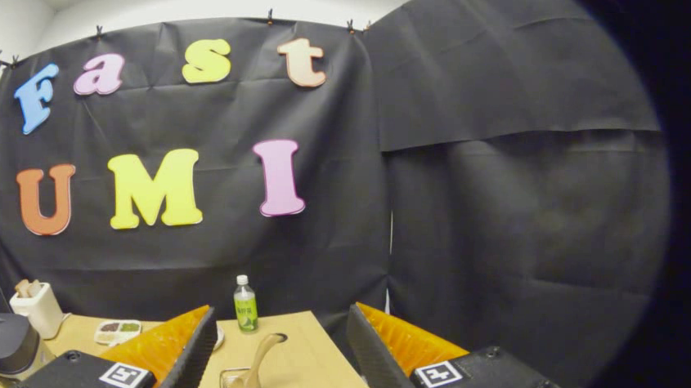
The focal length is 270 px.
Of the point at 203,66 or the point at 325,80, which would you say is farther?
the point at 325,80

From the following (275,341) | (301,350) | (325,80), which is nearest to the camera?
(275,341)

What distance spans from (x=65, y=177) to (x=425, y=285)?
1360 millimetres

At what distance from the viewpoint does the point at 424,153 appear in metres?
0.854

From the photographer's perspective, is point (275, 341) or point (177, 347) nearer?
point (177, 347)

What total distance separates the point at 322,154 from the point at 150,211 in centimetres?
65.2

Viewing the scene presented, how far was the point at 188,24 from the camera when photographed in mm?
714

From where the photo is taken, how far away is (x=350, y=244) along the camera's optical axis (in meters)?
0.980

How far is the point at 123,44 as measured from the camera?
0.590 meters

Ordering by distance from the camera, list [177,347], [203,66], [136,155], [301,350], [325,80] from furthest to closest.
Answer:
1. [325,80]
2. [203,66]
3. [136,155]
4. [301,350]
5. [177,347]

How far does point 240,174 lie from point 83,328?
82.8 cm

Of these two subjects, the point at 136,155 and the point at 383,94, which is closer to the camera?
the point at 136,155

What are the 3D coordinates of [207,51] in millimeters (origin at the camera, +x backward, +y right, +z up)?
(-765, -474, 640)

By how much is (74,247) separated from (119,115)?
22.89 inches

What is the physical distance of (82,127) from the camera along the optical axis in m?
0.543

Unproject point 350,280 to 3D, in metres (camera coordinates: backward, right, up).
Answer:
(-0.988, 0.033, -0.382)

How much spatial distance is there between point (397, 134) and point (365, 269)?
59.0 centimetres

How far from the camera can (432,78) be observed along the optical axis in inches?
30.42

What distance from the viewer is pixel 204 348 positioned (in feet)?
0.305

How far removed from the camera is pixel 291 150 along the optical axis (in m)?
0.872

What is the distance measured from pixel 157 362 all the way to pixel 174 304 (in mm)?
903

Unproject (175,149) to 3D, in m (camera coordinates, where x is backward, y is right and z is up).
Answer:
(-0.741, -0.562, 0.183)

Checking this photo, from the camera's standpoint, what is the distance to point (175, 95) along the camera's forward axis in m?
0.726
